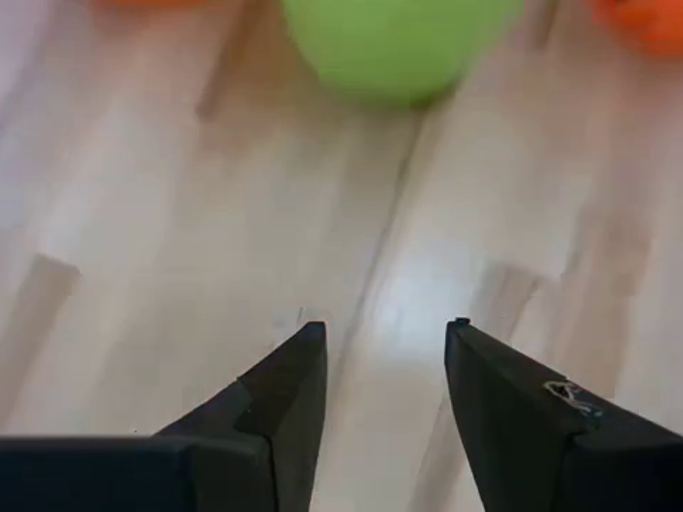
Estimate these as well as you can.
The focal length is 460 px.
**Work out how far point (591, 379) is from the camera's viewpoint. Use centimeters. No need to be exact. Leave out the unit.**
24

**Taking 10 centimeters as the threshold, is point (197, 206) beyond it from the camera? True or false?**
true

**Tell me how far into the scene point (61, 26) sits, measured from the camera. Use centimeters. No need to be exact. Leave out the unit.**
26

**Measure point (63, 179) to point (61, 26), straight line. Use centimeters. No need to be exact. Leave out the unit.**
9

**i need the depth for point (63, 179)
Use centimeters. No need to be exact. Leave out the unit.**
24

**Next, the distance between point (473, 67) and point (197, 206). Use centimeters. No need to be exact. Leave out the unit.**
18

